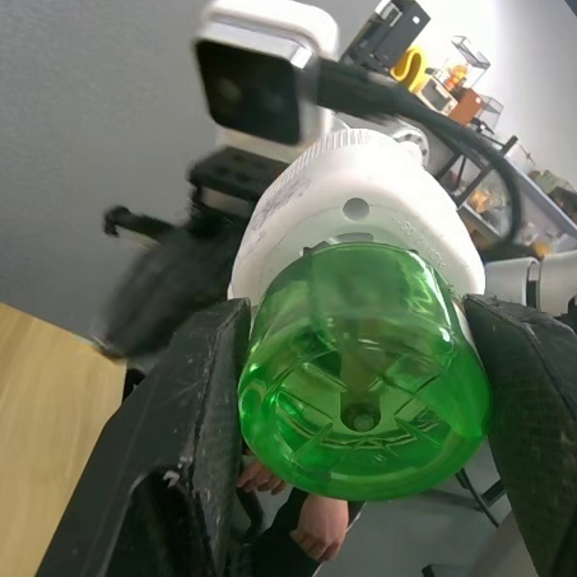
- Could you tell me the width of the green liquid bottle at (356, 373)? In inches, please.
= 1.6
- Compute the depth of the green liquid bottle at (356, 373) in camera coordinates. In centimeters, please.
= 8.2
